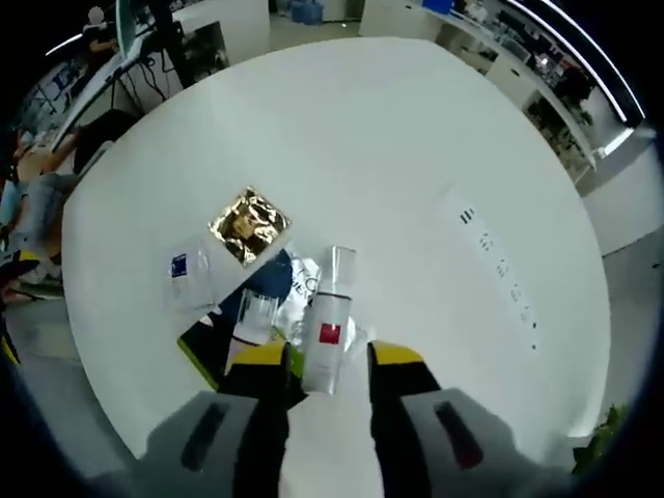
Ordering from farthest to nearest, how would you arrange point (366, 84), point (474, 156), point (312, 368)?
point (366, 84)
point (474, 156)
point (312, 368)

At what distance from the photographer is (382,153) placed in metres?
0.239

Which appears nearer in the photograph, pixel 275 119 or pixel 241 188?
pixel 241 188

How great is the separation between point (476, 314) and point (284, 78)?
43.7 centimetres

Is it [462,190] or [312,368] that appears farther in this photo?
[462,190]

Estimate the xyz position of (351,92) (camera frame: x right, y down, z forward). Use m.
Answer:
(0.033, -0.238, 0.273)

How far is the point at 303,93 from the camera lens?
264 millimetres

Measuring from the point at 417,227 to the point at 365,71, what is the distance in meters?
0.318

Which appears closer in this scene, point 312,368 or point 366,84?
point 312,368

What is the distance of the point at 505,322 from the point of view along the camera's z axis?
19.2 centimetres

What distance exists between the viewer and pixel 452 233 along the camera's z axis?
0.217 meters

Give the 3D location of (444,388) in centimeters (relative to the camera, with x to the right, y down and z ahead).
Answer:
(12.0, 14.8, 16.9)

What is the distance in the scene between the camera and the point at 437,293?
19.7 cm

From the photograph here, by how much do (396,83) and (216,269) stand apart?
40.4cm

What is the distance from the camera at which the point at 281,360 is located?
0.082m

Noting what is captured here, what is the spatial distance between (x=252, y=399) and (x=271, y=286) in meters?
0.134

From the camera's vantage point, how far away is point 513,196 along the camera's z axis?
24.7 cm

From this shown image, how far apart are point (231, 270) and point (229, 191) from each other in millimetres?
86

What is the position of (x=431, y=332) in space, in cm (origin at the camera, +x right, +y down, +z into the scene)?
(9.9, 8.3, 18.6)

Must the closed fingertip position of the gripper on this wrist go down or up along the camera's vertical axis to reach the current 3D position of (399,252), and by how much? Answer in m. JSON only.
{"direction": "up", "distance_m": 0.050}

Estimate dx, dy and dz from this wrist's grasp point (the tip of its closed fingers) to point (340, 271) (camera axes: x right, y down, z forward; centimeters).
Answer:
(-0.3, -3.6, 4.5)

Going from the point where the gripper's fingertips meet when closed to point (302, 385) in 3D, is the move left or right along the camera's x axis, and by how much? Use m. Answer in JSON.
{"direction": "left", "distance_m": 0.032}

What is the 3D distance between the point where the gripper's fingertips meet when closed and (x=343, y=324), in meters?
0.030

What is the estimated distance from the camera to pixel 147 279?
0.579 ft

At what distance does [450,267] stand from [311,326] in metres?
0.156

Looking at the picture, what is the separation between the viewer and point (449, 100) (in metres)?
0.301

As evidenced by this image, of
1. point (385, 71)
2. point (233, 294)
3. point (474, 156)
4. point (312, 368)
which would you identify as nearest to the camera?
point (312, 368)
